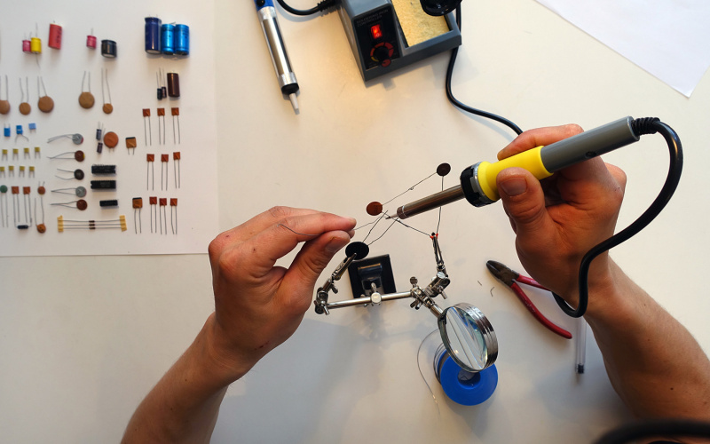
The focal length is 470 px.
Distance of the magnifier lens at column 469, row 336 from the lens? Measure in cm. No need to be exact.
45

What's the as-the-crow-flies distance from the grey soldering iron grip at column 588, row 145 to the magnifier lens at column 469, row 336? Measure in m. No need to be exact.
0.21

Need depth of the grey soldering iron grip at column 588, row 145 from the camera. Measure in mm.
321

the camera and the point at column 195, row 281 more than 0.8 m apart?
no

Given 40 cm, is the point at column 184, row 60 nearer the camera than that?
no

